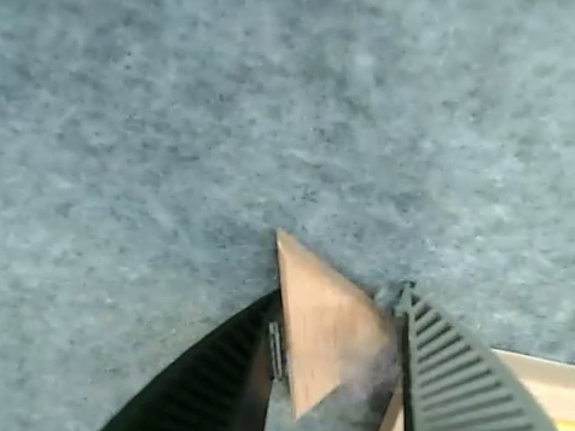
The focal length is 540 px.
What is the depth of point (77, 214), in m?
0.11
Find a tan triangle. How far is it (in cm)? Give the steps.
Pixel: (335, 325)
Endpoints: (285, 324), (382, 316)
Span in pixels = sqrt((382 - 285)**2 + (324 - 316)**2) = 97 px
Physical span ~ 2.0 cm
Depth = focal length * physical span / span in pixels = 540 * 2.0 / 97 = 11.1 cm
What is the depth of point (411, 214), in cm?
10.1
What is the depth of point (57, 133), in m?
0.10
